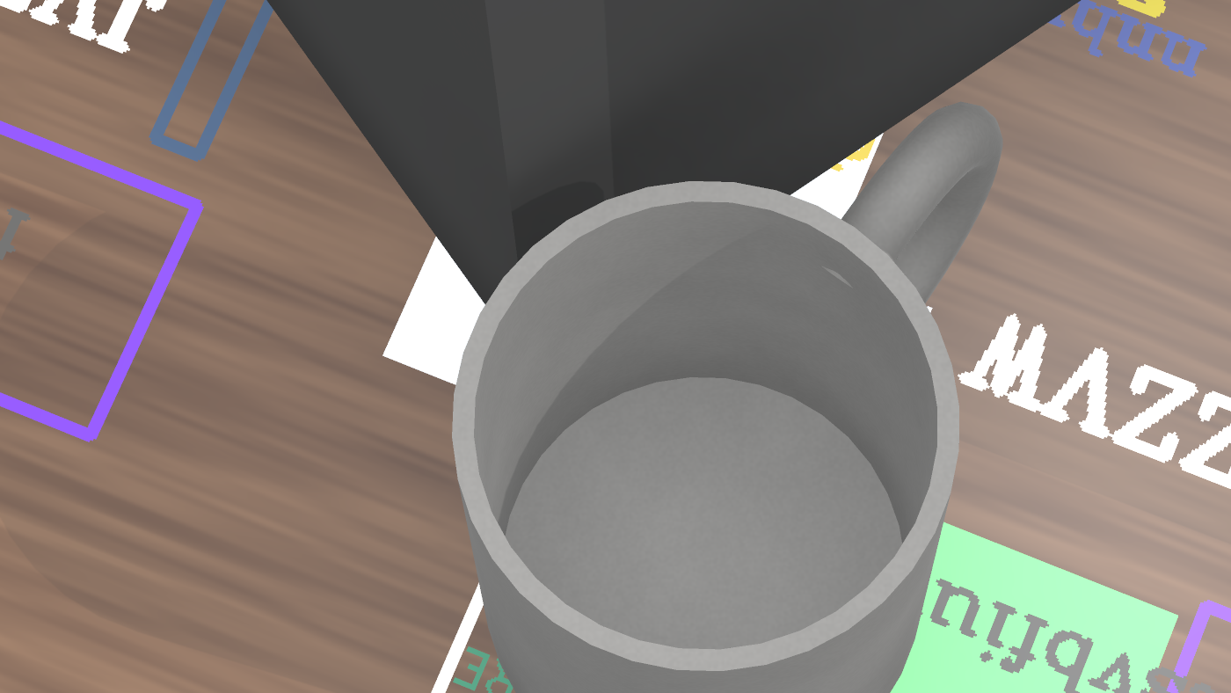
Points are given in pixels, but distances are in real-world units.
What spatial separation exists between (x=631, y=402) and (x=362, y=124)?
0.063 metres

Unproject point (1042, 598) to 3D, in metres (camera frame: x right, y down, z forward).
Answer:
(0.067, 0.040, 0.675)

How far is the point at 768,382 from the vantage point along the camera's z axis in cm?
67.8

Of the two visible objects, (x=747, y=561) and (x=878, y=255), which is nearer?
(x=878, y=255)

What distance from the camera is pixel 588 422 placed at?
680mm

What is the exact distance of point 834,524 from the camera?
675 millimetres

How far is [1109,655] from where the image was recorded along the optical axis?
0.673 metres

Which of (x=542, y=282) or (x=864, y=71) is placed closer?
(x=542, y=282)

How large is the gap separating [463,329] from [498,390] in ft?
0.251

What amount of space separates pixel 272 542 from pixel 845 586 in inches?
3.58

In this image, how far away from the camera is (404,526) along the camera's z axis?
0.680m

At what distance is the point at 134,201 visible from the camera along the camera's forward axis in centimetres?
69.6

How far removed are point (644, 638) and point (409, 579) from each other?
3.9cm

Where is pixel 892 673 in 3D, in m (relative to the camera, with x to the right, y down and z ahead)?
(0.042, 0.050, 0.653)

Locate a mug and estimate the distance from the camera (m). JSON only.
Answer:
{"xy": [721, 431], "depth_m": 0.679}

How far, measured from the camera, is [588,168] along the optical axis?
614 millimetres

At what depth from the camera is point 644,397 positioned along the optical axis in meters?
0.681

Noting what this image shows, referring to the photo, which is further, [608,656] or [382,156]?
[382,156]
